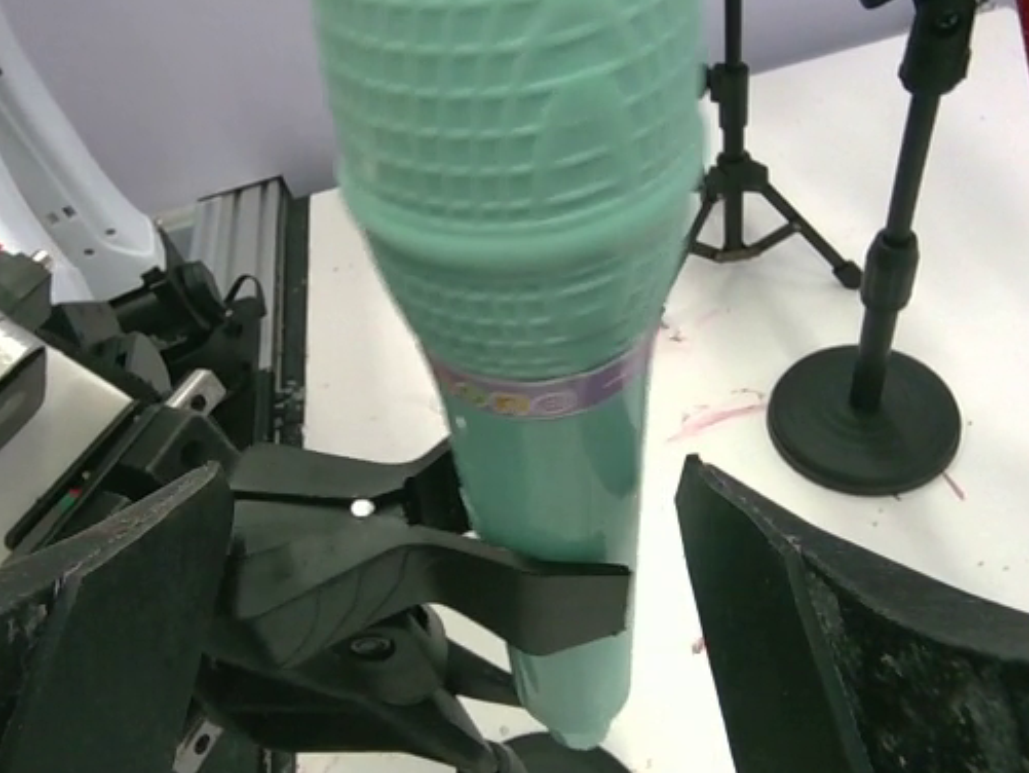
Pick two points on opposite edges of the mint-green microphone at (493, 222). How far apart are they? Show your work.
True span ≈ 4.1 cm
Opposite edges: (364, 228), (691, 214)
Span in pixels = √((691 − 364)² + (228 − 214)²) = 327 px
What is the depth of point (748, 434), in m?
0.516
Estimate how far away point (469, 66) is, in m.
0.083
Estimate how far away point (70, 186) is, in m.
0.458
